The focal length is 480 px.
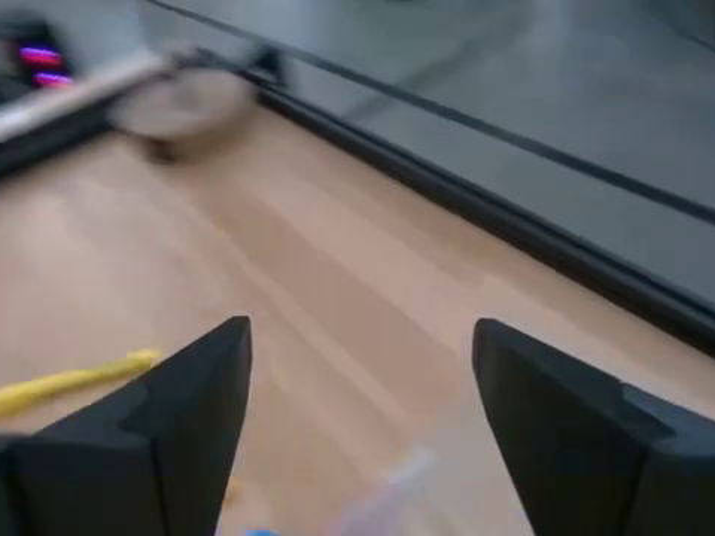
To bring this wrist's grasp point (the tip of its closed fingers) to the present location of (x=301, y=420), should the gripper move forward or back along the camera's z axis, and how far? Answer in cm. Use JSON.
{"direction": "forward", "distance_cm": 18.6}

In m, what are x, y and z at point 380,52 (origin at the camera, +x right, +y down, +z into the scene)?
(0.131, -1.283, 2.897)

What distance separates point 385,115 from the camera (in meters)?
2.308

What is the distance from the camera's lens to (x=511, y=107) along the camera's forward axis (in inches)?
90.20

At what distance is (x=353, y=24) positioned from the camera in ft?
10.580

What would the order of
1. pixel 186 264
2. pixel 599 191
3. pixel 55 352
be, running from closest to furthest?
pixel 55 352 < pixel 186 264 < pixel 599 191

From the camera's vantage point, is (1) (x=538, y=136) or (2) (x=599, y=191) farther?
(1) (x=538, y=136)

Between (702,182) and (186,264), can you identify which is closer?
(186,264)

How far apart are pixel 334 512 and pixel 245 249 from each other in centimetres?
23.7

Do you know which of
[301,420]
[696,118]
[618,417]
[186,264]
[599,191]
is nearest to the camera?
[618,417]

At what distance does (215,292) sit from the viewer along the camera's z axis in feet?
1.258

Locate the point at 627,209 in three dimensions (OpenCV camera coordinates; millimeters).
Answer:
(887, -195, 1679)

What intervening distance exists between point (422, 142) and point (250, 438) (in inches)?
76.93

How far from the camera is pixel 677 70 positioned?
7.868 ft

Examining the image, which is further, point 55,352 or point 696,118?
point 696,118

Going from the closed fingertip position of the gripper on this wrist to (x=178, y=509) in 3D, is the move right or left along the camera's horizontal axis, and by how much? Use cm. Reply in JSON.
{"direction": "left", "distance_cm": 2.5}

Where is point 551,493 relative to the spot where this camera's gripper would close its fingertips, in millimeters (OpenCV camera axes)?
(31, 19, -29)

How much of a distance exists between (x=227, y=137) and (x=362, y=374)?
1.169ft

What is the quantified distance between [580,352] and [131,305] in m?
0.332

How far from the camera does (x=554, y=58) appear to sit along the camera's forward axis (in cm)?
262.3

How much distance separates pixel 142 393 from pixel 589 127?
235.2cm

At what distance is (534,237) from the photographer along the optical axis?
15.34 inches

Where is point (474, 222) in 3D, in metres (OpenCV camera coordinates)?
(0.098, -0.039, 0.422)

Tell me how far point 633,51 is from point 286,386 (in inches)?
116.62

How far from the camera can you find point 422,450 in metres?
0.279

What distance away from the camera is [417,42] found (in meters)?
2.929

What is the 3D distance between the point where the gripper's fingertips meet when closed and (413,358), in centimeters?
22.2
